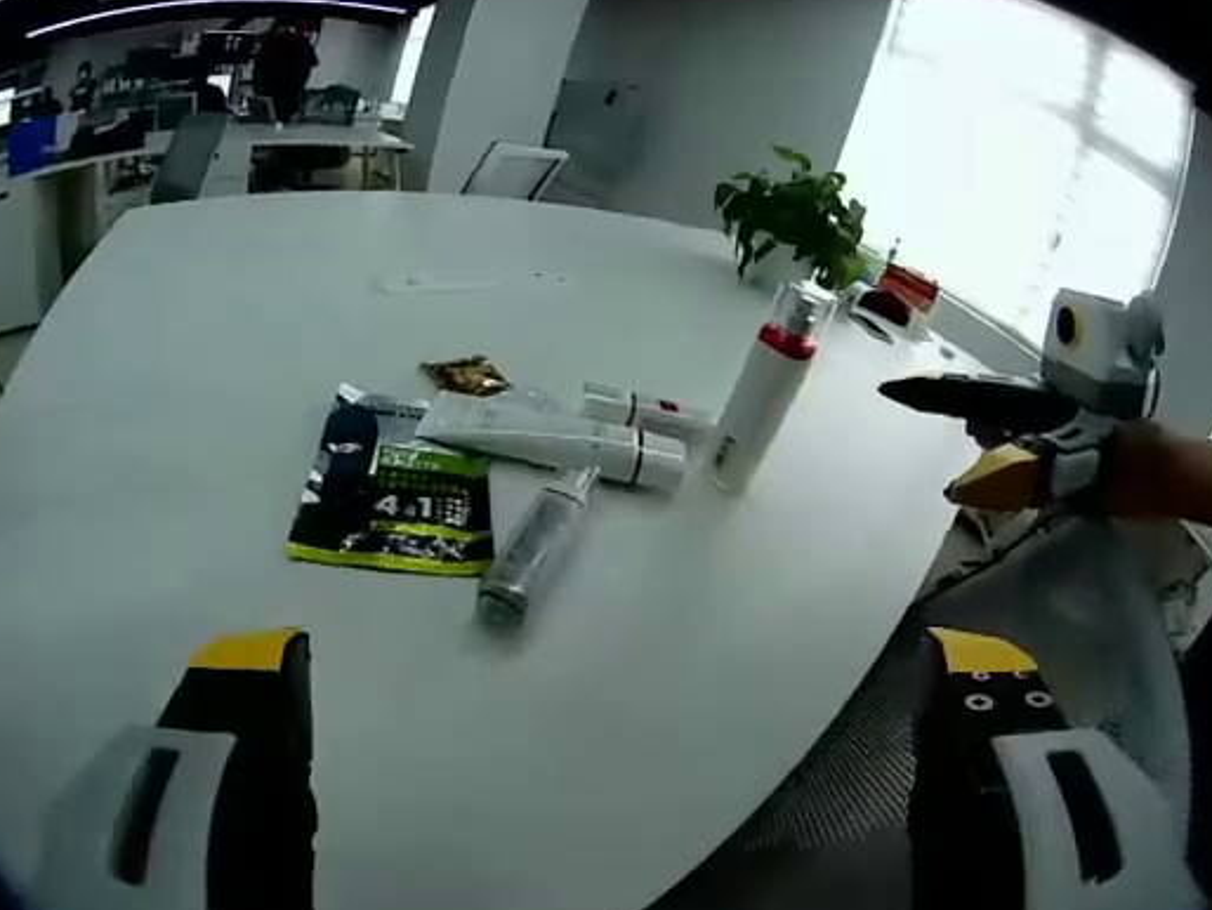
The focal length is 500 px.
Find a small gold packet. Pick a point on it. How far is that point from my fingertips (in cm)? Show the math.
Where the fingertips would meet: at (605, 607), depth ~ 12.4 cm
Small gold packet: at (465, 378), depth ~ 41.3 cm
Ahead = object depth - fingertip depth = 41.3 - 12.4 = 28.9 cm
Right of the fingertips ~ -12.6 cm
Down from the fingertips ~ -8.2 cm
Total distance = sqrt(ahead**2 + right**2 + down**2) = sqrt(28.9**2 + (-12.6)**2 + (-8.2)**2) = 32.6 cm
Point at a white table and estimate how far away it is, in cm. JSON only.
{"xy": [203, 371], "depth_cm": 30.7}
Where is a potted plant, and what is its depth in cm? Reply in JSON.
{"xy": [798, 220], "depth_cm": 97.1}
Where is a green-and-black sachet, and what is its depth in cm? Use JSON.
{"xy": [397, 491], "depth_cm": 28.1}
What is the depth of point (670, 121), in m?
2.877
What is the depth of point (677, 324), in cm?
68.6
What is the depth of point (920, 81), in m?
1.808
